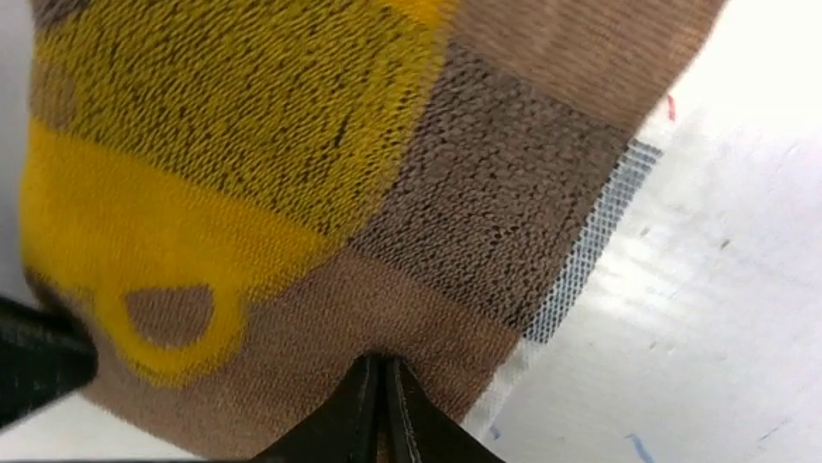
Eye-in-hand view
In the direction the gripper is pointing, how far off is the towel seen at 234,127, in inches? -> 1.0
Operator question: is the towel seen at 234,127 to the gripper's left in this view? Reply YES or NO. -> YES
